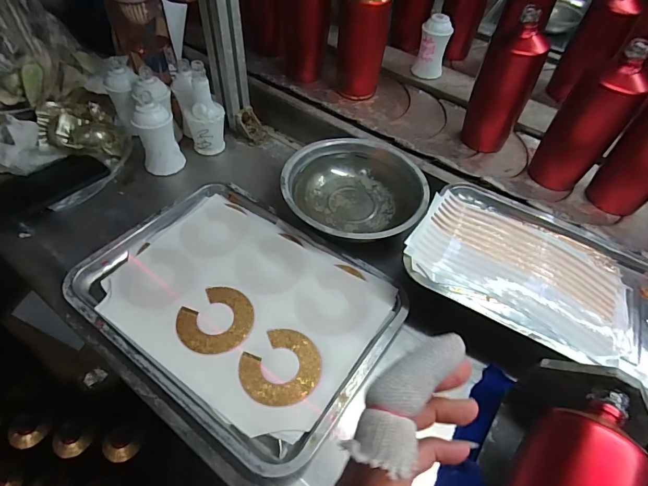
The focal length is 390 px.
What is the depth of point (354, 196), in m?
0.526
